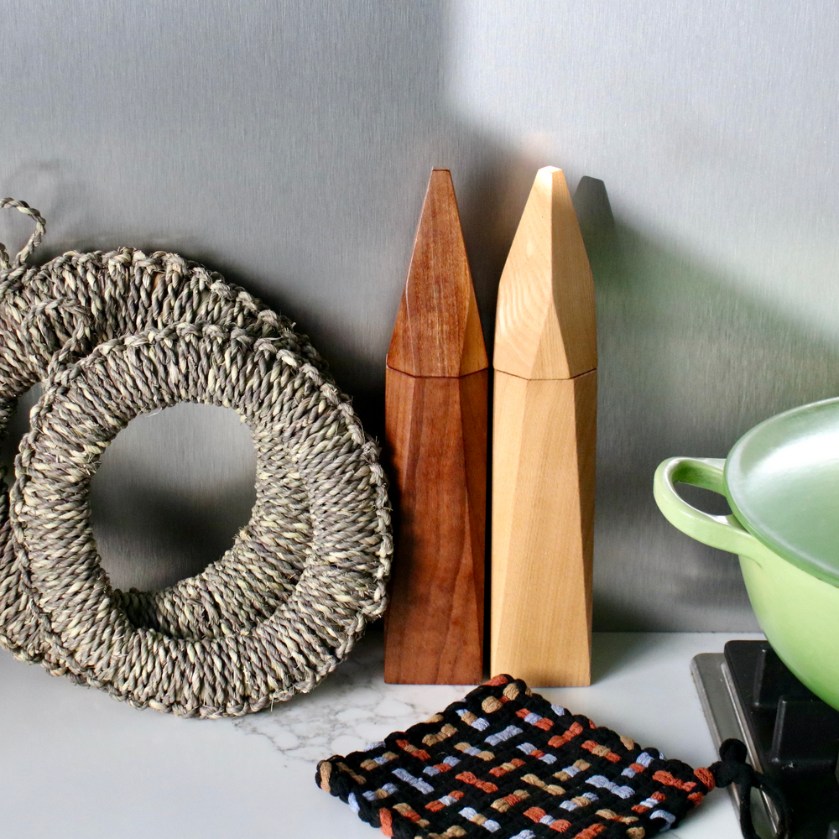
The dark wood pepper grinder at (439,459) sits 0.733 meters from the camera.
The green pot handle at (694,517) and the dark wood pepper grinder at (439,459) are 0.141 meters apart.
From point (177,13) to the light wood salt grinder at (544,447) it is 0.295 meters.
Along the camera's viewing axis, the green pot handle is 0.666 meters out.
